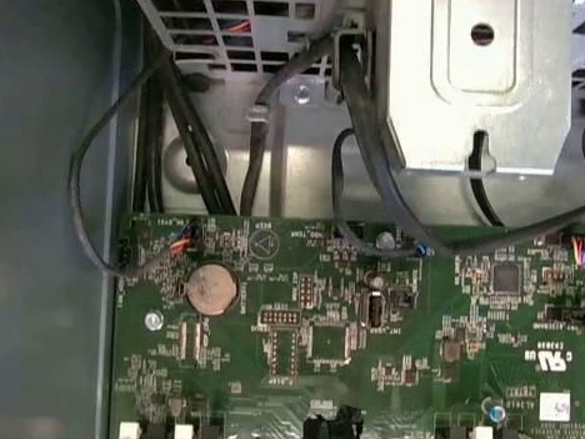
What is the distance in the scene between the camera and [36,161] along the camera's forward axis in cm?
14.5

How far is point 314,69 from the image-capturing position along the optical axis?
8.30 inches

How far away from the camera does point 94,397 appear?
0.630ft

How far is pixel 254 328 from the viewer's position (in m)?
0.205

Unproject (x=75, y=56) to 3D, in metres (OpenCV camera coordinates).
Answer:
(-0.073, -0.055, 0.168)

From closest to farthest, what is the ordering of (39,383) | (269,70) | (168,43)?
(39,383) < (168,43) < (269,70)

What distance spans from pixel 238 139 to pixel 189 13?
7.1 centimetres

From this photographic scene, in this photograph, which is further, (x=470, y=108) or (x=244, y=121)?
(x=244, y=121)

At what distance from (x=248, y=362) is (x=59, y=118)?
11.6cm

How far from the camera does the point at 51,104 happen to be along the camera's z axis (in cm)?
15.3

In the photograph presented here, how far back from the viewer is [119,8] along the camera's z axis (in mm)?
202

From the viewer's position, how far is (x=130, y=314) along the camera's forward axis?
0.205 meters

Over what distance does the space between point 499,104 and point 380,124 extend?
0.031 metres

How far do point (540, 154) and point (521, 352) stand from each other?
112 mm

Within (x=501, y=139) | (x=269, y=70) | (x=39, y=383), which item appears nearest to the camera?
(x=501, y=139)

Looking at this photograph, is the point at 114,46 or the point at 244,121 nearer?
the point at 114,46

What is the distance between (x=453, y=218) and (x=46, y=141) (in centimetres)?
16.5

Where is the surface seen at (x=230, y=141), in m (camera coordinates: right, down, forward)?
(-0.028, -0.035, 0.227)

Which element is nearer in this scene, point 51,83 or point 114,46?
point 51,83

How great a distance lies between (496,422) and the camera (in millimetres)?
202

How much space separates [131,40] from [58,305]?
0.114 meters

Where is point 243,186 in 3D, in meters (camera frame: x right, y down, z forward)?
(-0.022, -0.014, 0.221)

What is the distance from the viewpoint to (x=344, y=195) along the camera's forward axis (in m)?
0.222
